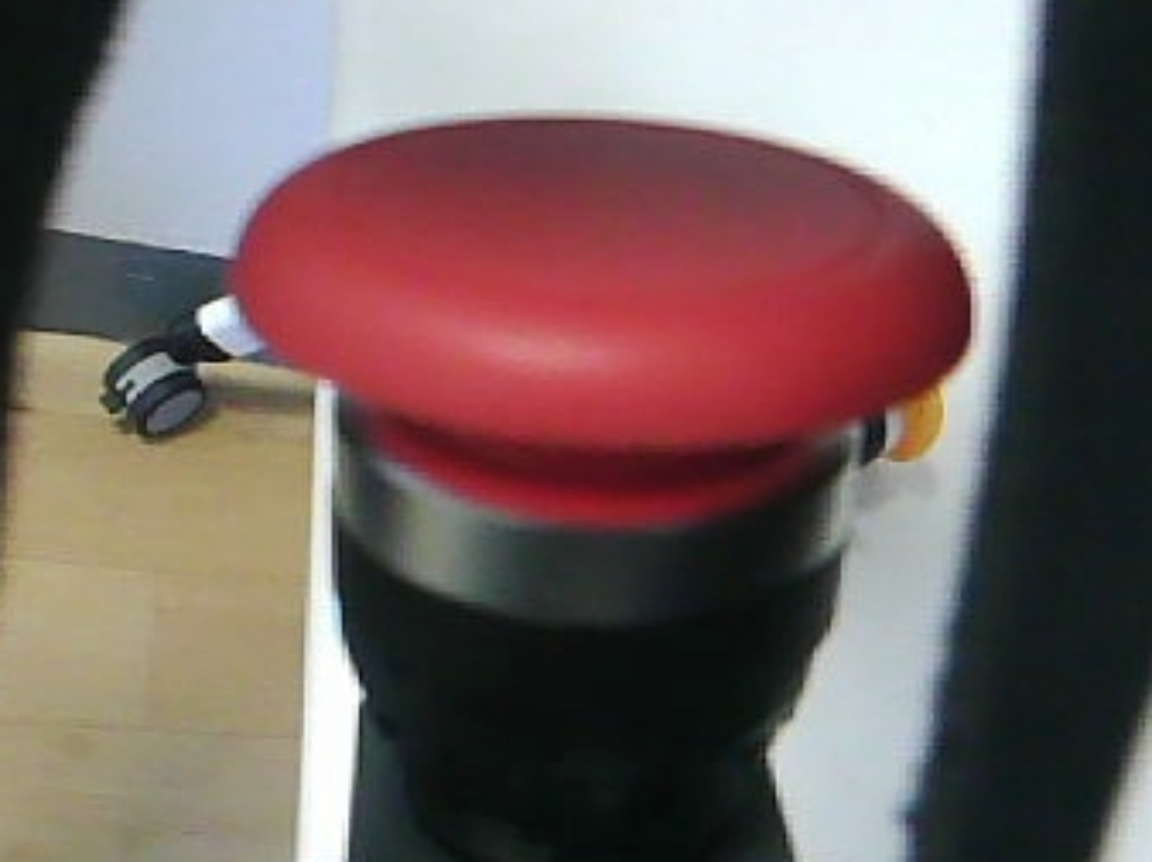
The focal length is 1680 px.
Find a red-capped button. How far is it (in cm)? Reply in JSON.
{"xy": [558, 285], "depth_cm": 8.1}
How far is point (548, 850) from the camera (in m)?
0.101
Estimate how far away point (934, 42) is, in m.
0.534
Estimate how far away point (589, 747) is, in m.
0.096
